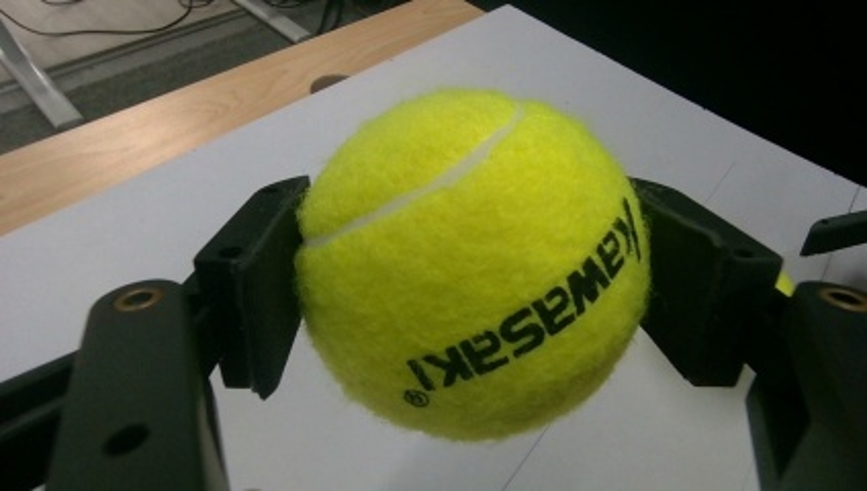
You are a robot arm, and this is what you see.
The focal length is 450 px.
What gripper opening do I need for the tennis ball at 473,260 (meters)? 0.069
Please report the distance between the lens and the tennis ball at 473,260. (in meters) 0.073
